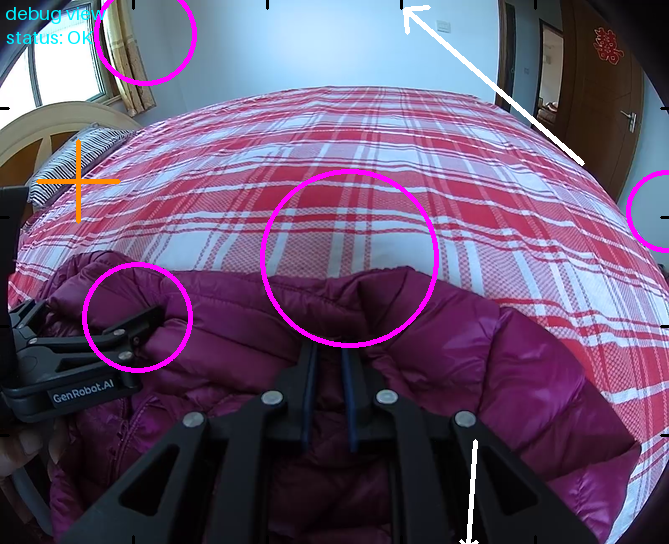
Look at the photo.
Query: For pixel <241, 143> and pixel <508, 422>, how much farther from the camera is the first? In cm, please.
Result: about 22.4 centimeters
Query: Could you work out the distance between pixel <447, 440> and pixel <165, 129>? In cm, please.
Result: about 92.8 centimeters
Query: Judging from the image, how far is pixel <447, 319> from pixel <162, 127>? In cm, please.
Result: about 99.6 centimeters
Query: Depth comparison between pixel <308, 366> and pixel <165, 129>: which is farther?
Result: pixel <165, 129>
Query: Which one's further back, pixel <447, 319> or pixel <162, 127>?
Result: pixel <162, 127>
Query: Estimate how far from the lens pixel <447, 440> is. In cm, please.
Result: about 6.0 centimeters
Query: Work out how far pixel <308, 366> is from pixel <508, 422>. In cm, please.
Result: about 8.7 centimeters
